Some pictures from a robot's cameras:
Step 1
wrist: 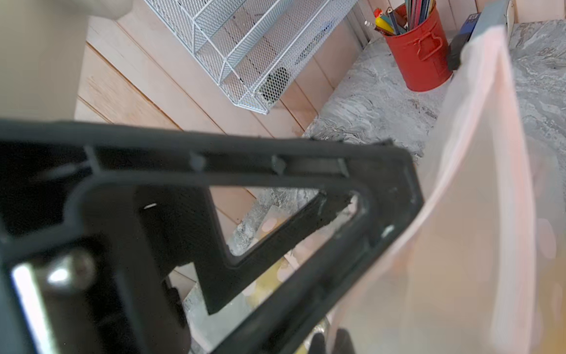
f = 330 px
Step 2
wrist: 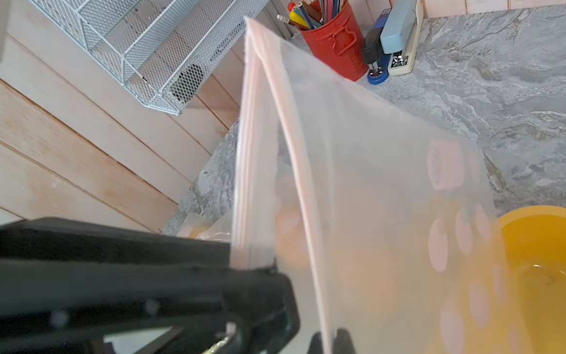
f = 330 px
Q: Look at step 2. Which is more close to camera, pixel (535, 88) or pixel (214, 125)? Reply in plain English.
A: Going with pixel (535, 88).
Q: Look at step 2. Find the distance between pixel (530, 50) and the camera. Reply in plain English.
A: The depth is 401 mm.
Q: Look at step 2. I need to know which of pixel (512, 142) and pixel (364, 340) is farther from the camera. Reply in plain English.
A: Looks like pixel (512, 142).
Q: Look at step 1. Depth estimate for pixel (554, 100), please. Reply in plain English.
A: About 390 mm from the camera.
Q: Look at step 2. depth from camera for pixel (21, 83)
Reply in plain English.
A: About 545 mm.
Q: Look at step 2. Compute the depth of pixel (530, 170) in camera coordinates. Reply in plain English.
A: Roughly 326 mm.
